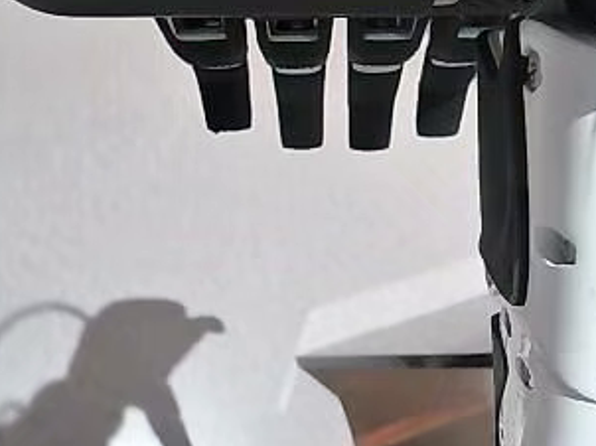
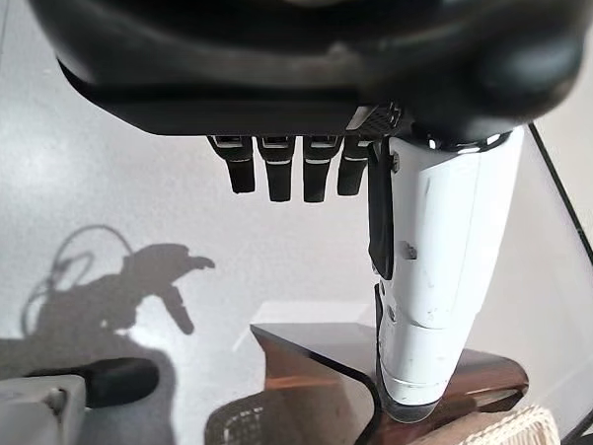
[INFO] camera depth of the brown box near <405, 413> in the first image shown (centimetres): 70.3
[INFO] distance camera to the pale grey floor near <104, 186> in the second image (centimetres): 58.4
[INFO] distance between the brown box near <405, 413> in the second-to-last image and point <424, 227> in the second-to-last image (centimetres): 23.0
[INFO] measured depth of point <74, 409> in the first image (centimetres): 62.1
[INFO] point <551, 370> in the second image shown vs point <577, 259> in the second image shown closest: point <551, 370> in the second image shown
